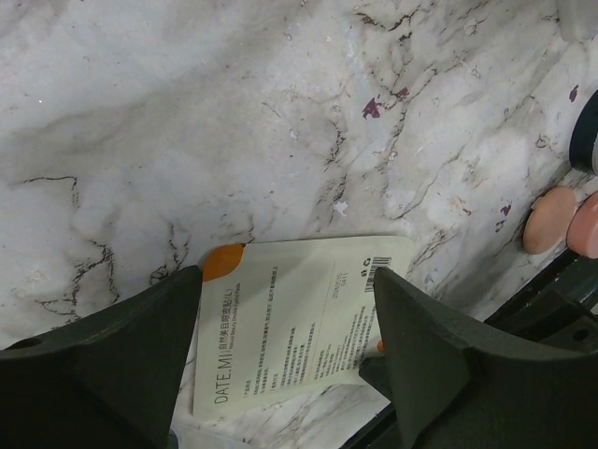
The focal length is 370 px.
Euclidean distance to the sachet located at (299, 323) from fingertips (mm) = 53
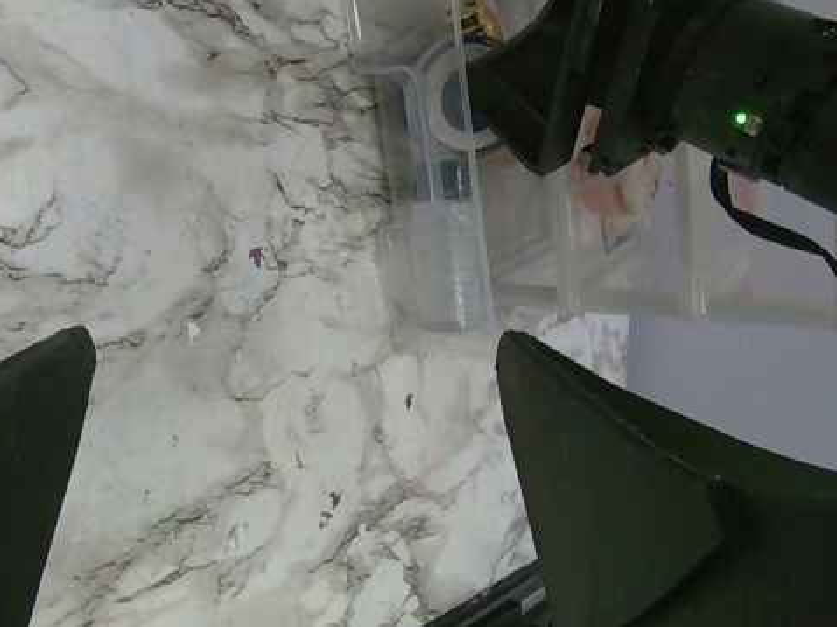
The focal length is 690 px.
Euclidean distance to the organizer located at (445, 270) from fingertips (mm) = 227
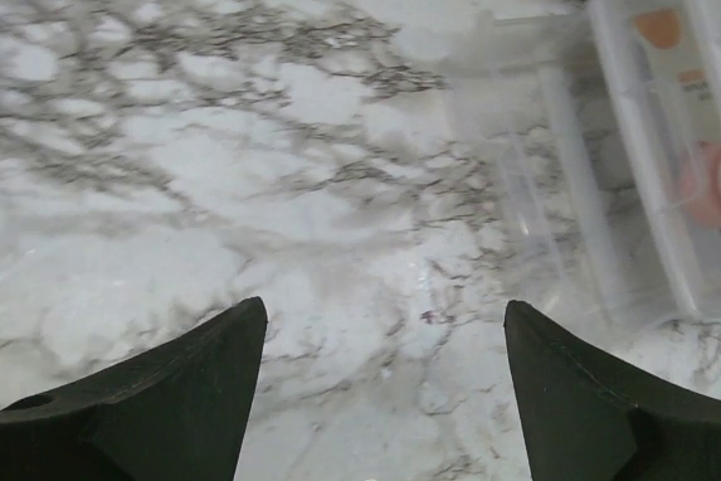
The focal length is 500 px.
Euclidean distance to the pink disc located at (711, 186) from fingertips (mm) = 271
